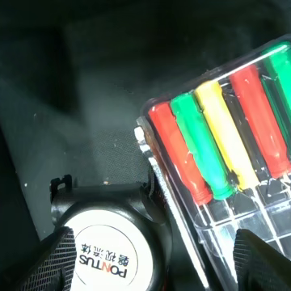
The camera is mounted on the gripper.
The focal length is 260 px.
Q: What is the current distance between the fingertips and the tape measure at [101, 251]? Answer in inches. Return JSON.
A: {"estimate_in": 1.0}
